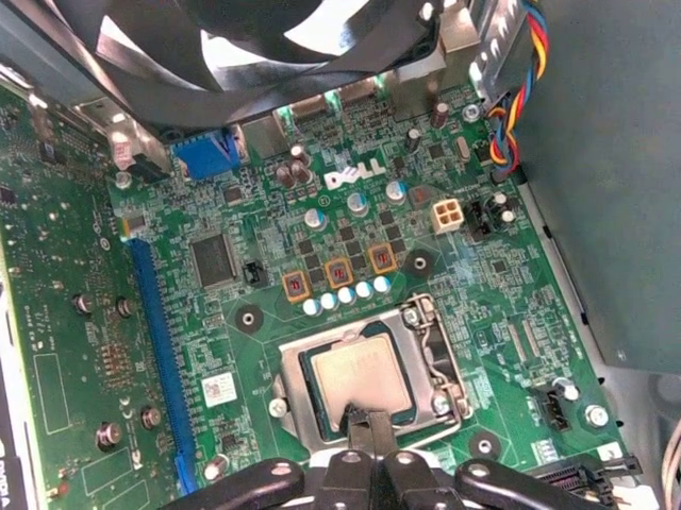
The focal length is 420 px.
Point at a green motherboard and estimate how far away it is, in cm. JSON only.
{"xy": [228, 238], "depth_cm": 18.6}
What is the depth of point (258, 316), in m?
0.178
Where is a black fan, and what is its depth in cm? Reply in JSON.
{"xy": [166, 85], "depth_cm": 12.2}
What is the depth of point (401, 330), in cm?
16.8
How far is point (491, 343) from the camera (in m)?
0.169
